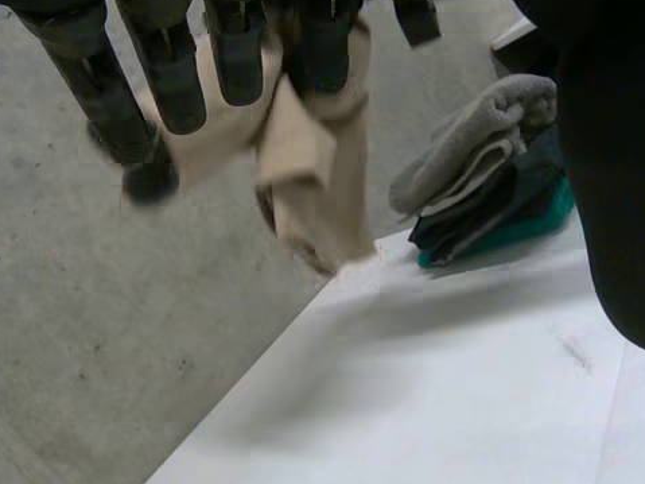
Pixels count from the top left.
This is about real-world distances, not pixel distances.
Distance, the spot at (517, 258) to the spot at (260, 322)?
41.0 cm

Figure out whether the spot at (439, 57) or the spot at (517, 258) is nearer the camera.
the spot at (517, 258)

Now find how far the spot at (411, 107) is from the spot at (354, 461).
99.8 cm

